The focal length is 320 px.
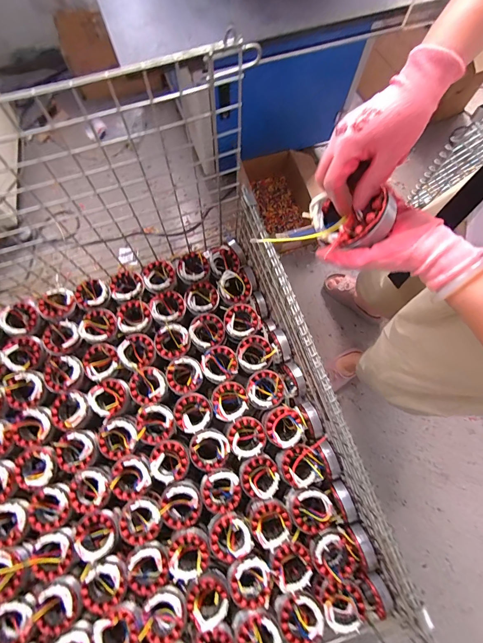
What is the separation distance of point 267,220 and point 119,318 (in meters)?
0.757

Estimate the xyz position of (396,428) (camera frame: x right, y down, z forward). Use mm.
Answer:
(534, 369, 1107)

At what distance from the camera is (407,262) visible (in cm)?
32.6

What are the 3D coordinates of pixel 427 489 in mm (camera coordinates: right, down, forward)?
(608, 550, 1049)

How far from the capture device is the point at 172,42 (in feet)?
1.649

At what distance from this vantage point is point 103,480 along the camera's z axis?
69.4 cm

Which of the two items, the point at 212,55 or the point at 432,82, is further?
the point at 212,55

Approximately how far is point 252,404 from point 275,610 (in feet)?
1.346

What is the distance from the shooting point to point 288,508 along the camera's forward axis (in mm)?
712

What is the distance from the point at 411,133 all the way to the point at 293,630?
2.843ft

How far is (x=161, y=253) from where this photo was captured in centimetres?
136.1

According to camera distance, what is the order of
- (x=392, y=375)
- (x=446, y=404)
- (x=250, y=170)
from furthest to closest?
(x=250, y=170) → (x=392, y=375) → (x=446, y=404)

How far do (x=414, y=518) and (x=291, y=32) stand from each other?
129.5cm

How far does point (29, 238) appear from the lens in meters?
0.671

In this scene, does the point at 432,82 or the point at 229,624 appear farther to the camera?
the point at 229,624

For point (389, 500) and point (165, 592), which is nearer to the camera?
point (165, 592)

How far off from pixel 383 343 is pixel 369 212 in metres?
0.433

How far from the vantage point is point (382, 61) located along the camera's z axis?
3.750ft

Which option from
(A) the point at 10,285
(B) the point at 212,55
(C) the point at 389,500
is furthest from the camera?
(C) the point at 389,500

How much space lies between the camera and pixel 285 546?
66.9 cm

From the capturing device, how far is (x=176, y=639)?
0.631 metres

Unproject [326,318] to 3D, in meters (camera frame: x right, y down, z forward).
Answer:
(0.318, -0.012, 1.203)

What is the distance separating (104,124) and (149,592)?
1.623 metres
